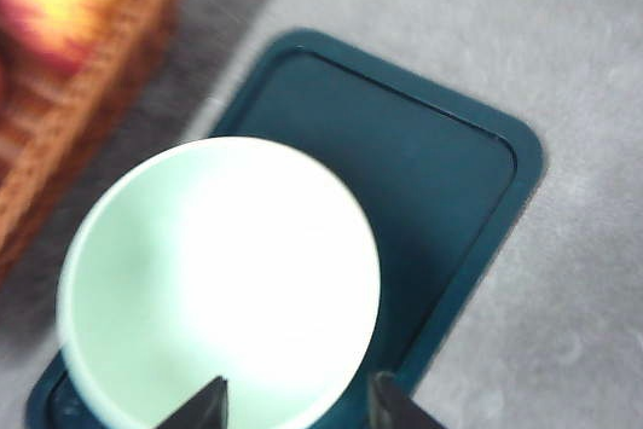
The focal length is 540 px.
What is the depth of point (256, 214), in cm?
26.1
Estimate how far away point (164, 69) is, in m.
0.326
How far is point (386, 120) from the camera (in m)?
0.290
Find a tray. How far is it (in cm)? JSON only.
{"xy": [442, 170], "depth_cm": 27.8}
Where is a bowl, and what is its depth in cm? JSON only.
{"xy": [225, 261], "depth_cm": 27.3}
